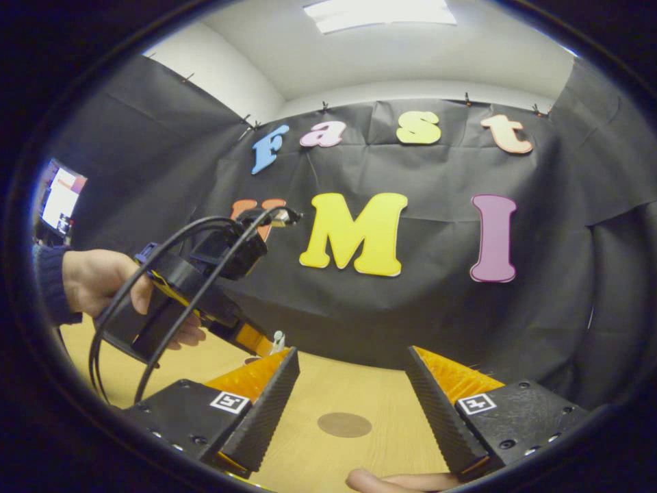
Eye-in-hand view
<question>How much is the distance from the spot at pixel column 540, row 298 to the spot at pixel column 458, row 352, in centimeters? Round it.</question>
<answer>33 cm.</answer>
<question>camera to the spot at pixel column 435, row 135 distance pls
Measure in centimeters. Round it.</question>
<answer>72 cm.</answer>
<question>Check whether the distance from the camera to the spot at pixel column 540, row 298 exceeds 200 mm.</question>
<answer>Yes.</answer>
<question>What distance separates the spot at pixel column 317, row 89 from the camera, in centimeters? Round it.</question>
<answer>166 cm.</answer>
